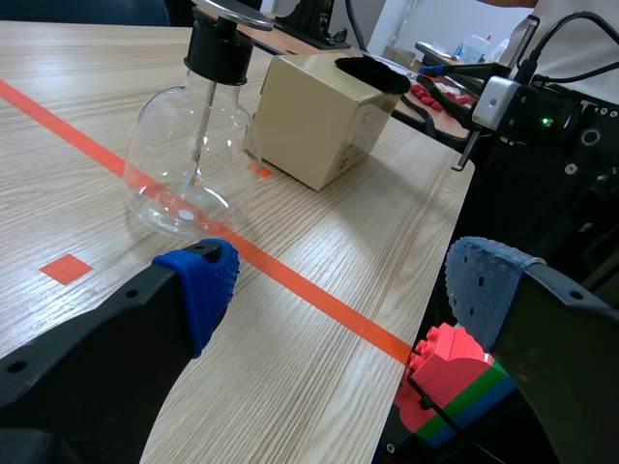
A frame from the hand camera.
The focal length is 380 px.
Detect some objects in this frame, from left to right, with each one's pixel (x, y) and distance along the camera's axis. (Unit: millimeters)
red toy block: [67, 269]; 228 mm
clear glass bottle: [192, 163]; 243 mm
beige box: [314, 120]; 369 mm
red toy block: [445, 363]; 238 mm
clear plastic container: [474, 47]; 1827 mm

